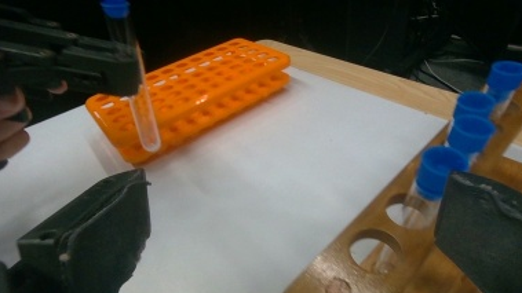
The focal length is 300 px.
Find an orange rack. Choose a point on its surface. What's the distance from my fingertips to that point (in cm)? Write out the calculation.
Where the fingertips would meet: pixel (284, 182), depth ~ 11.2 cm
Orange rack: pixel (204, 88), depth ~ 35.3 cm
Forward = object depth - fingertip depth = 35.3 - 11.2 = 24.1 cm
Right of the fingertips ~ -7.5 cm
Down from the fingertips ~ -9.6 cm
Total distance = sqrt(forward**2 + right**2 + down**2) = sqrt(24.1**2 + (-7.5)**2 + (-9.6)**2) = 27.0 cm
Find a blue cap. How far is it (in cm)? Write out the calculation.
Pixel: (442, 160)
Opposite edges: (417, 190), (455, 150)
Size in the image = sqrt((455 - 417)**2 + (190 - 150)**2) = 55 px
Physical size ~ 2.1 cm
Depth = focal length * physical size / size in the image = 300 * 2.1 / 55 = 11.5 cm
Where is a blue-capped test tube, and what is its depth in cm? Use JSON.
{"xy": [507, 73], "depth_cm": 16.3}
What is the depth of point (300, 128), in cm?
35.2
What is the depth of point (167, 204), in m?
0.289
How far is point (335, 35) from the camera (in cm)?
144.6
